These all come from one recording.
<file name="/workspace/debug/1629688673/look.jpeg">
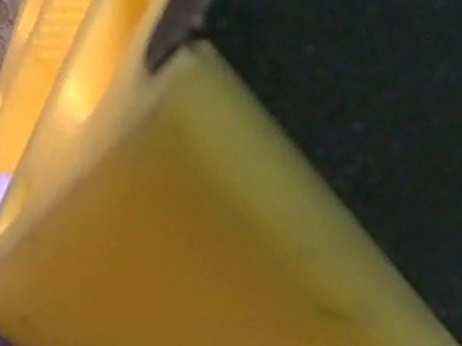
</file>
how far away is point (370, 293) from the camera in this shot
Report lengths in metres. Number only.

0.043

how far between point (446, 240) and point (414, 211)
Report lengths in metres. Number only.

0.003

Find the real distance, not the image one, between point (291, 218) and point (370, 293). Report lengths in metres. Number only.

0.008

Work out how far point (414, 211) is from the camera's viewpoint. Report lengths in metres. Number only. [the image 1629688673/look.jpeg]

0.041

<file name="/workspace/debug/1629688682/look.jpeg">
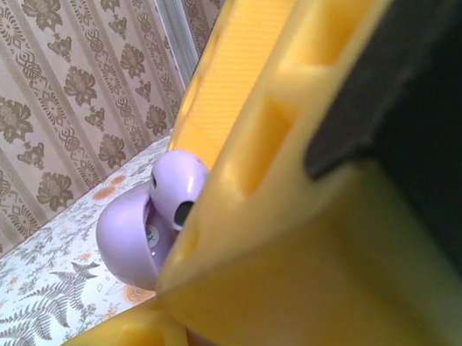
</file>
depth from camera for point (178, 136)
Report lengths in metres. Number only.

0.081

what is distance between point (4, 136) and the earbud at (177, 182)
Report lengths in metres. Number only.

0.564

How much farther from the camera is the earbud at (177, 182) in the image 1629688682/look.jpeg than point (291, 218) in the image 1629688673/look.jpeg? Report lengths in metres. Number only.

0.032

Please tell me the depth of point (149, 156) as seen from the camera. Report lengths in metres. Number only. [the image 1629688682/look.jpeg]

0.662

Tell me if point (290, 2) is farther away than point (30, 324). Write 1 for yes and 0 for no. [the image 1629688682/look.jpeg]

0

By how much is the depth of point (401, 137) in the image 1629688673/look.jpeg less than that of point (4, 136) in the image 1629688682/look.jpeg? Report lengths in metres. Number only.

0.478

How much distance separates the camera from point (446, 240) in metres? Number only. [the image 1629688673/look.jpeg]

0.042

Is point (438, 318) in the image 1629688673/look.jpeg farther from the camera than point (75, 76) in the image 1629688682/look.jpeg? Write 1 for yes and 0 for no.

0

